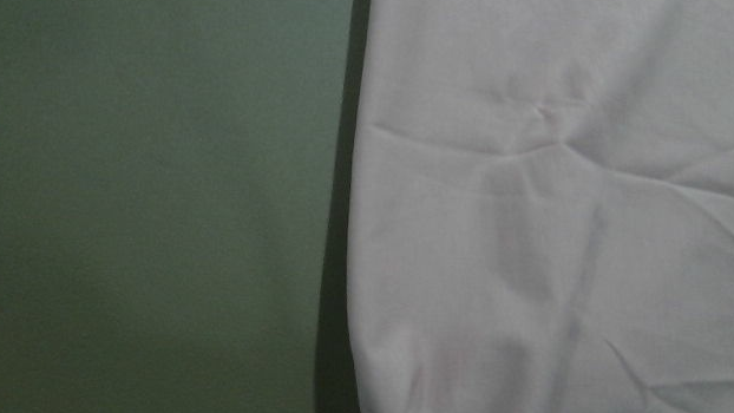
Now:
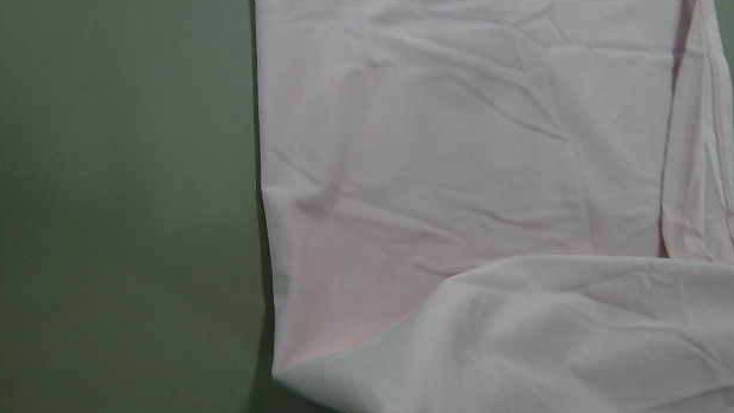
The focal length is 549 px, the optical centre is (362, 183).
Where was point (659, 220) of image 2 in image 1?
out of view
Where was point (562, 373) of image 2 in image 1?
out of view
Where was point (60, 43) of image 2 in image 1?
out of view
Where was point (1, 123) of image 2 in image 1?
out of view
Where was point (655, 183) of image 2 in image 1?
out of view
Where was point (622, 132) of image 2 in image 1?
out of view
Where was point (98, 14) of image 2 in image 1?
out of view
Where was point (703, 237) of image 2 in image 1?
out of view
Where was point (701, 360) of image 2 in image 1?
out of view
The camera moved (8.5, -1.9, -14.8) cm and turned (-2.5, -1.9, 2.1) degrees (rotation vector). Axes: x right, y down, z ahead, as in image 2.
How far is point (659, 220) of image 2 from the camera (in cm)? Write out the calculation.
Same point in image 1: out of view, so can't triangulate
Depth by eye ≈ 38.7 cm
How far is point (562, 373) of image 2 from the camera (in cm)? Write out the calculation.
Same point in image 1: out of view, so can't triangulate
Depth by eye ≈ 31.9 cm
